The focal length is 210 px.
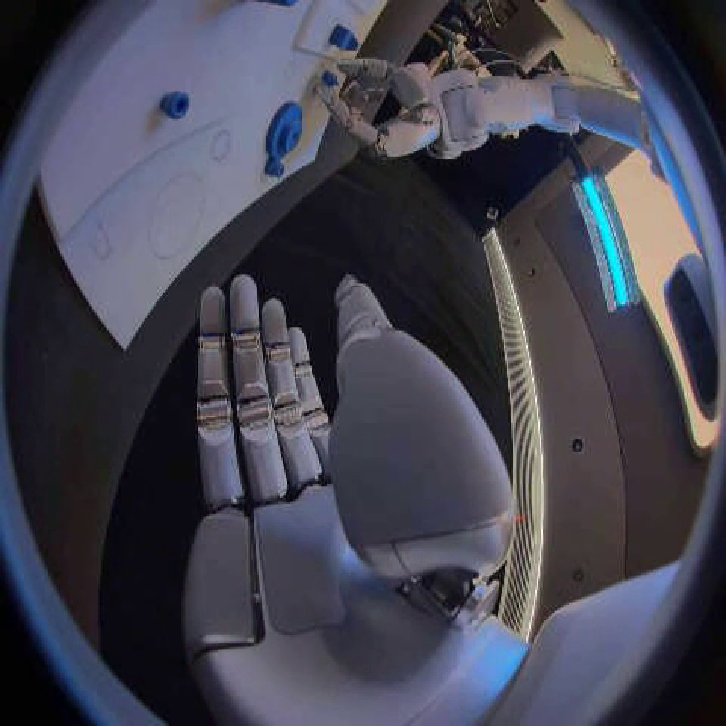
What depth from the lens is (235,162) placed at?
0.484 feet

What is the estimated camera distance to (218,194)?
0.503 feet

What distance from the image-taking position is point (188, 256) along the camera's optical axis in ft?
0.516

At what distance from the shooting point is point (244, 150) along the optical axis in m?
0.147

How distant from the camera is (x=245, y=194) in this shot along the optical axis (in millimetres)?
198

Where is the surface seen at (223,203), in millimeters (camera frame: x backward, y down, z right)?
(-169, -139, -148)

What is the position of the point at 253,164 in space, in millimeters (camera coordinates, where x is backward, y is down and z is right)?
(-175, -184, -121)

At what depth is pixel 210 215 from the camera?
0.527 ft

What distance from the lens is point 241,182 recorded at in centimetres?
17.6

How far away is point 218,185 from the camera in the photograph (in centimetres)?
14.5

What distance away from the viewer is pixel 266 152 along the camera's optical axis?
182 millimetres

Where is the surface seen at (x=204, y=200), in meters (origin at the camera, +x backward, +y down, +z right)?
(-0.140, -0.125, -0.148)
